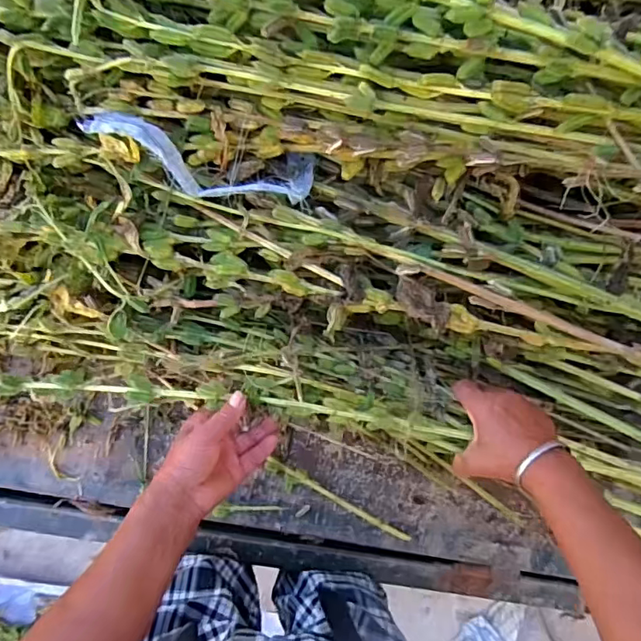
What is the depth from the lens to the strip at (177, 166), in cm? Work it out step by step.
Edge pixels: (76, 125), (313, 179)
Physical size parallel to the image plane ≈ 21.7 cm
Apparent size = √((313 − 76)² + (179 − 125)²) = 243 px
Focal length ≈ 520 px
Distance from the camera = focal length × physical size ÷ apparent size = 520 × 21.7 ÷ 243 = 46.4 cm
